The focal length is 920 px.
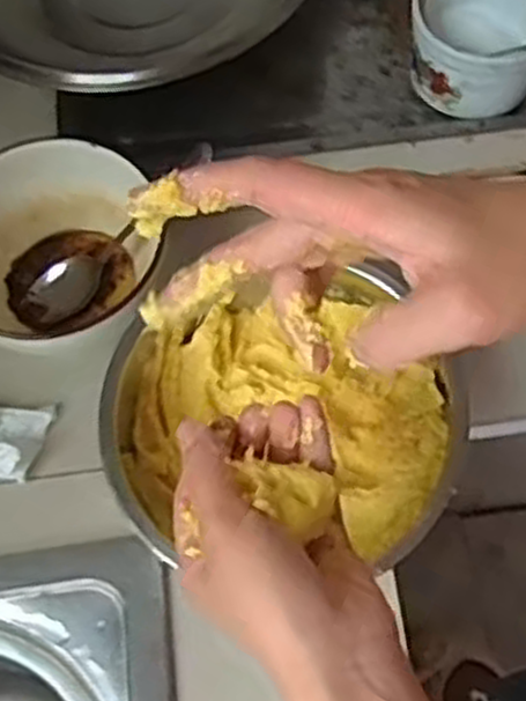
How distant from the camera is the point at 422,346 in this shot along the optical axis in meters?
0.291

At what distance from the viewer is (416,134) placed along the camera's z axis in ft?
2.170

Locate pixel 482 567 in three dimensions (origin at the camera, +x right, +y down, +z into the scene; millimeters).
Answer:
(295, 287, 1258)

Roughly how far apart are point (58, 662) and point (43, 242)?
0.262m

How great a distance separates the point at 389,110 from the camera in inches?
26.83

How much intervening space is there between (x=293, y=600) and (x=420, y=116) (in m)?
0.440

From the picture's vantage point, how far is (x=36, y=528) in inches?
21.85

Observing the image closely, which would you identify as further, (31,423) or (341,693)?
(31,423)

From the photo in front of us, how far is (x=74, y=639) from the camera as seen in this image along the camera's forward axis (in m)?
0.535

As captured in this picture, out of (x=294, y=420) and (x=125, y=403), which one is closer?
(x=294, y=420)

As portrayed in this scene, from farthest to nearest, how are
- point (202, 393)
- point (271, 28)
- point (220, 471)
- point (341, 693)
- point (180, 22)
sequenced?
point (180, 22) → point (271, 28) → point (202, 393) → point (220, 471) → point (341, 693)

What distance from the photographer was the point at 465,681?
1.196 metres

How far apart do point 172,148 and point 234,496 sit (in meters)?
0.374

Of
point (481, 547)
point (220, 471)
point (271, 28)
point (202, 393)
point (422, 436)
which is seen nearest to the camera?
point (220, 471)

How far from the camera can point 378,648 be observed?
1.127 feet

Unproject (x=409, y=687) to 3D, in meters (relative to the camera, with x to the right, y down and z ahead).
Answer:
(0.052, 0.118, 0.338)

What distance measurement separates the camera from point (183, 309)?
339 mm

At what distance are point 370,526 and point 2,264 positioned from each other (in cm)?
29.9

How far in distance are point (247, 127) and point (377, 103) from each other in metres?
0.101

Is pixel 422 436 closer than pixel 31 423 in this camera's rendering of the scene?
Yes

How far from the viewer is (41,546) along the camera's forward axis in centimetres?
54.9

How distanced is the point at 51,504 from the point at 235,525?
0.236m

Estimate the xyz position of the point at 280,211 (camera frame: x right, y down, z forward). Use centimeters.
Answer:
(0.6, -4.7, 30.7)
